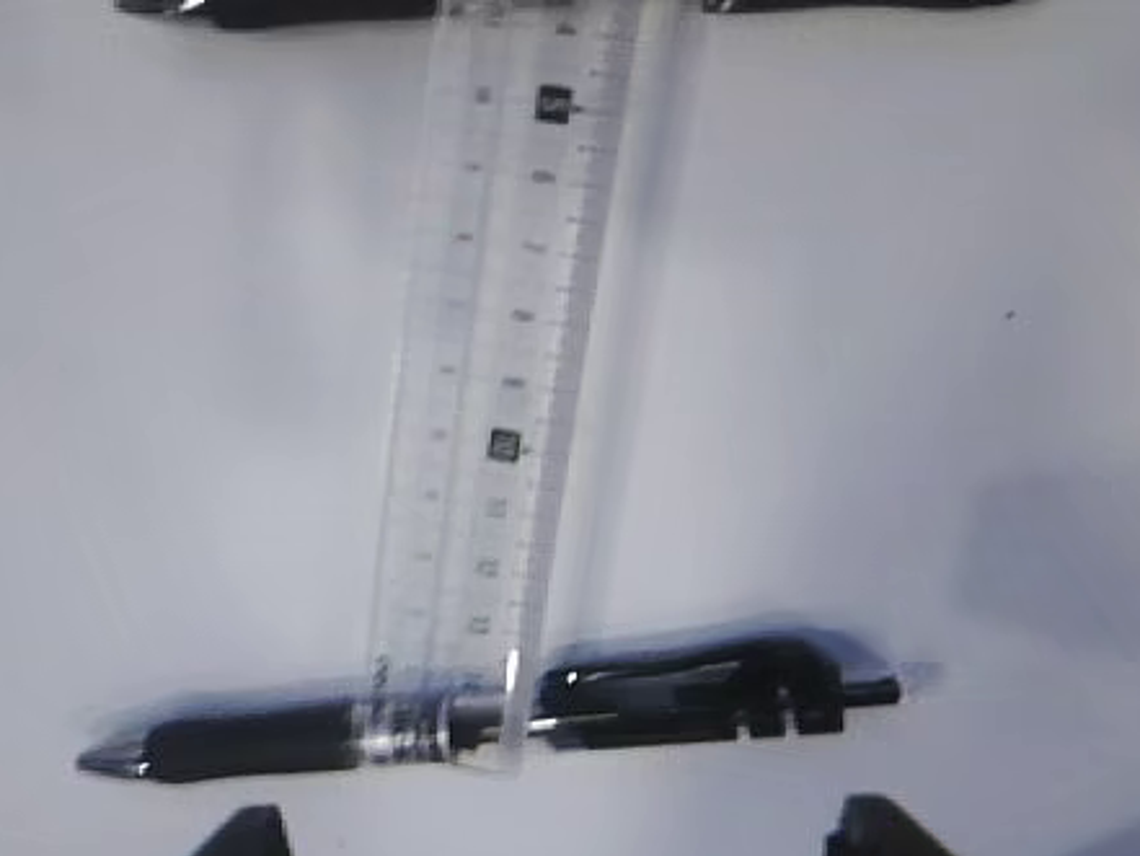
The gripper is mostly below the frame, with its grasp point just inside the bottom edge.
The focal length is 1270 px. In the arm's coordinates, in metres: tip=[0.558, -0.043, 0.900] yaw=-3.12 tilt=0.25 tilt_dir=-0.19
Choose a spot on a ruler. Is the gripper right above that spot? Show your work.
Ruler: at (507, 363)
Going straight down, the gripper lands at: (676, 522)
Offset right in the image ≈ -0.028 m
Offset up in the image ≈ 0.025 m
Image right, in the arm's axes = (cos(yaw), sin(yaw)) = (cos(-3.12), sin(-3.12)) = (-1.000, -0.022)
Image up, in the arm's axes = (-sin(yaw), cos(yaw)) = (0.022, -1.000)
Move = offset right × image right + offset up × image up = -0.028 × (-1.000, -0.022) + 0.025 × (0.022, -1.000) = (0.029, -0.024) m
New position = tip + move = (0.558, -0.043) + (0.029, -0.024) = (0.587, -0.067) m
Distance to move = √(0.029² + (-0.024)²) = 0.038 m
Lined up (within 0.02 m)? 0.038 ≥ 0.02, so no
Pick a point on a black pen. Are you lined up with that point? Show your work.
Black pen: at (621, 712)
Going straight down, the gripper lands at: (676, 522)
Offset right in the image ≈ -0.007 m
Offset up in the image ≈ -0.030 m
Image right, in the arm's axes = (cos(yaw), sin(yaw)) = (cos(-3.12), sin(-3.12)) = (-1.000, -0.022)
Image up, in the arm's axes = (-sin(yaw), cos(yaw)) = (0.022, -1.000)
Move = offset right × image right + offset up × image up = -0.007 × (-1.000, -0.022) + (-0.030) × (0.022, -1.000) = (0.006, 0.030) m
New position = tip + move = (0.558, -0.043) + (0.006, 0.030) = (0.564, -0.013) m
Distance to move = √(0.006² + 0.030²) = 0.031 m
Lined up (within 0.02 m)? 0.031 ≥ 0.02, so no
